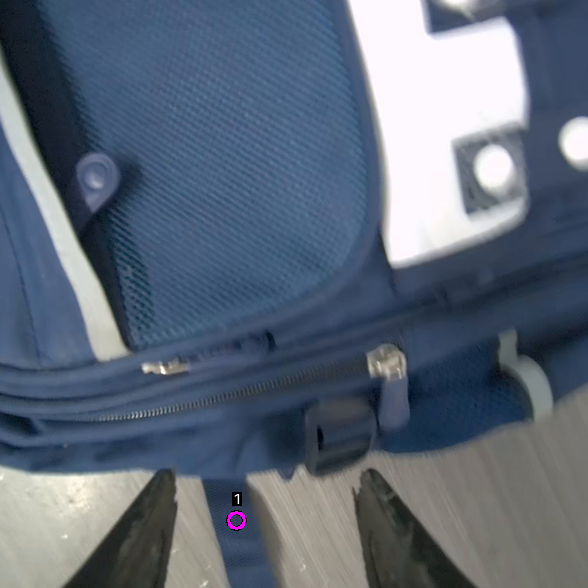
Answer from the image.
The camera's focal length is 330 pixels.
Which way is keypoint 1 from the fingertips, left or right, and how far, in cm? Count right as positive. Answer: -1.9
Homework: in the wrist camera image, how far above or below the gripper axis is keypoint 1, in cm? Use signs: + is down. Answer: +10.7
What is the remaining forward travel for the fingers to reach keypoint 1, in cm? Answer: 5.4
